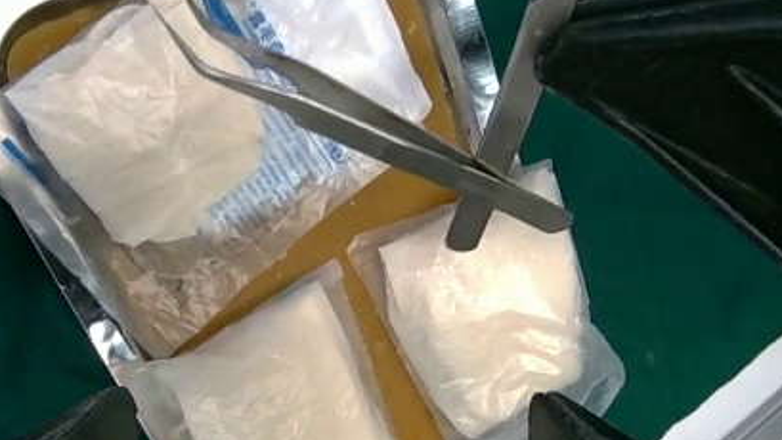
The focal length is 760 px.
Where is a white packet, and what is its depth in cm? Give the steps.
Position in the image: (488, 322)
Edge pixels: (407, 366), (583, 278)
Span in pixels = √((583 - 407)² + (366 - 278)²) = 197 px
True span ≈ 8.4 cm
Depth = focal length × true span / span in pixels = 760 × 8.4 / 197 = 32.4 cm
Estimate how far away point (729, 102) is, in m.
0.152
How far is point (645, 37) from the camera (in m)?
0.145
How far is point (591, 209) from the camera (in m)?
0.367
